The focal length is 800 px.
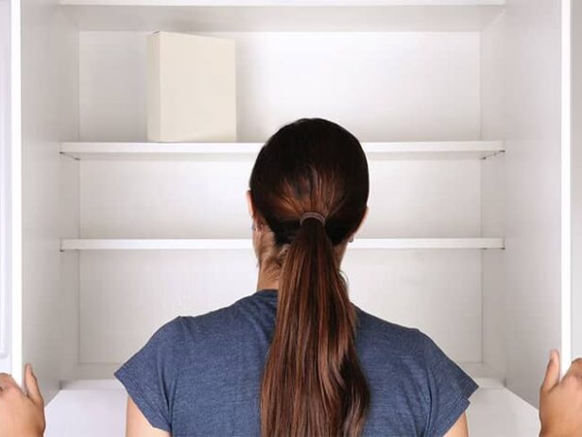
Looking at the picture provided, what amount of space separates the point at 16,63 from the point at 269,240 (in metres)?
0.59

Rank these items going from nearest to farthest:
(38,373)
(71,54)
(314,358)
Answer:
(314,358), (38,373), (71,54)

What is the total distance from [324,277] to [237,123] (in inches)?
41.6

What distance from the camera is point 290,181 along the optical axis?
1002 mm

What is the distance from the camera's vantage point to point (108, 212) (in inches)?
77.1

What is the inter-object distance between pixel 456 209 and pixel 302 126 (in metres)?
1.05

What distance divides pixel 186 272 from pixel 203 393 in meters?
0.98

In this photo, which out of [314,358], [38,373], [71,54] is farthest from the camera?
[71,54]

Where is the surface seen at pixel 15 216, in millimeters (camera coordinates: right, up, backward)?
(-457, 4, -1322)

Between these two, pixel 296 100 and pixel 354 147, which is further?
pixel 296 100

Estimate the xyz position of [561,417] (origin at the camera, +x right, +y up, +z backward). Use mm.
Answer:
(425, -312, -1267)

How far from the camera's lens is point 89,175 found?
195 centimetres

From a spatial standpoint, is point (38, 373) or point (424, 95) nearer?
point (38, 373)

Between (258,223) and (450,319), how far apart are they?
3.45 feet

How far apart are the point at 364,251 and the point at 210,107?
1.76ft

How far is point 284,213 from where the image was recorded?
3.33 feet

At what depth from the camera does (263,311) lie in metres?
1.03

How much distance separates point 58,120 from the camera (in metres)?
1.73

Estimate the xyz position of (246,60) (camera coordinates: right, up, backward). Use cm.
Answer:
(-11, 39, -198)

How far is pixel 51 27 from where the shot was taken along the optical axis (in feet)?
5.45

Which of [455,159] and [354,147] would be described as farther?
[455,159]

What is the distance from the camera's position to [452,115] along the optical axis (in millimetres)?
2006

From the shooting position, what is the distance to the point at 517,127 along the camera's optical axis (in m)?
1.69
